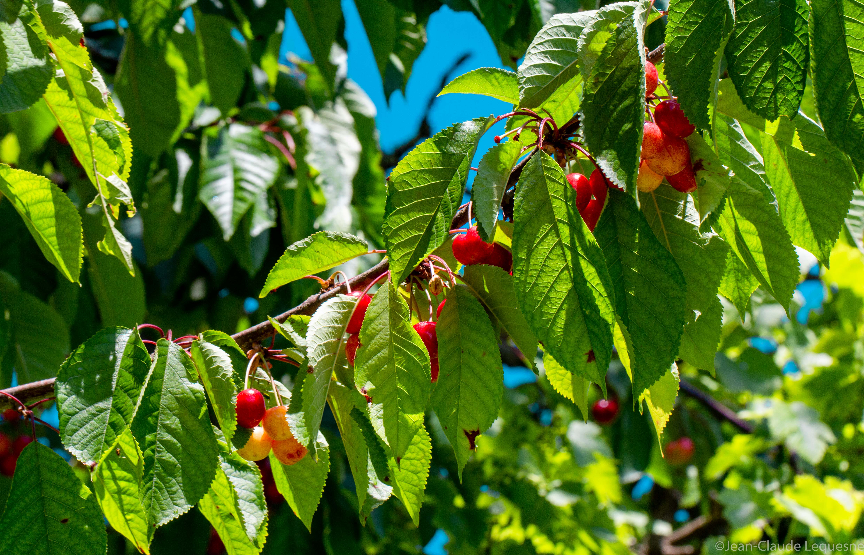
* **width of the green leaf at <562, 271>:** 4.3 centimeters.
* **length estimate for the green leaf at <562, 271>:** 11.0 centimeters.
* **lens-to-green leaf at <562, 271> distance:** 46.6 centimeters.
